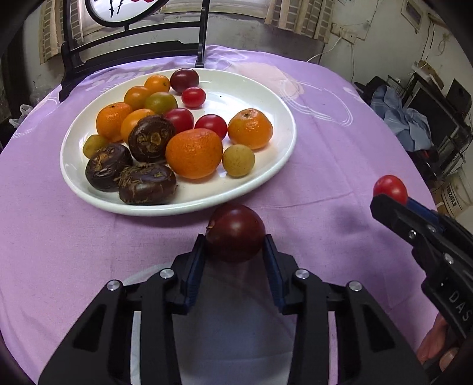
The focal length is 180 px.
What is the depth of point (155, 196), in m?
0.11
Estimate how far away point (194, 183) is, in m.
0.14
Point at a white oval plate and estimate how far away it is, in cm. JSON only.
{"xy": [284, 154], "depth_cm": 13.7}
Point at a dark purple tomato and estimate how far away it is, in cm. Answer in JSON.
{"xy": [236, 232], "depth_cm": 10.4}
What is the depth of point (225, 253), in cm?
10.6
